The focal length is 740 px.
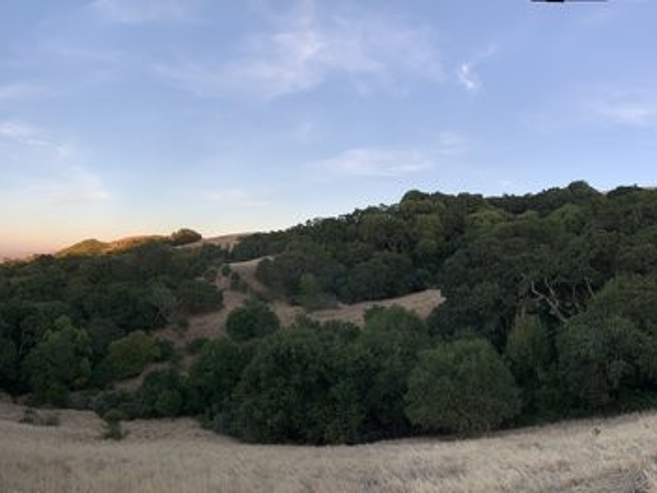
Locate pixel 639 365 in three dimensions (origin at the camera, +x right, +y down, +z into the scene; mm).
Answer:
(12967, 5112, 35463)

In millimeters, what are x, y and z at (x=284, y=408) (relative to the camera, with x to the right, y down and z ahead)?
(-2124, 7507, 34769)

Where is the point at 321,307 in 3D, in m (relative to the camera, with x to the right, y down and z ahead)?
(-0.87, 5.72, 71.23)

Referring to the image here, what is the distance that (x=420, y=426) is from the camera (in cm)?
3653

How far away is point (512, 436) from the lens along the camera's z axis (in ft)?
97.5

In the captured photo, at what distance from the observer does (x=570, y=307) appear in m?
48.6

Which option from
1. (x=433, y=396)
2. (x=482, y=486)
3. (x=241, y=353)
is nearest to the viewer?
(x=482, y=486)

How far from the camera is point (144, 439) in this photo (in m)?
32.6

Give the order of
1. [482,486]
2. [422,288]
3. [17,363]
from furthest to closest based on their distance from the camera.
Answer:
[422,288] > [17,363] > [482,486]

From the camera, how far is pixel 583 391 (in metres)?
35.5

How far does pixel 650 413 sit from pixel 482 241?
23.0 meters

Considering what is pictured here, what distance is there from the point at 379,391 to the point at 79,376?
27724 mm

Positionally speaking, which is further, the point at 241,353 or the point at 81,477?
the point at 241,353

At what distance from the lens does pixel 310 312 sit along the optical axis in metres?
69.4

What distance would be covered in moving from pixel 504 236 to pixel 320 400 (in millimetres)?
28106

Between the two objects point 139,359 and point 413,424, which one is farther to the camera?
point 139,359

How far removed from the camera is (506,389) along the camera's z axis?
3439 cm

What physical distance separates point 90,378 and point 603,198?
57064mm

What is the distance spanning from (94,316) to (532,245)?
37.7 m

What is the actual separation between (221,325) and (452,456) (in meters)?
52.8

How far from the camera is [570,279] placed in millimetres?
47484

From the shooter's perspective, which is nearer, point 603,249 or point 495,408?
point 495,408

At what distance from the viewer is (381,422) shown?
3805 cm
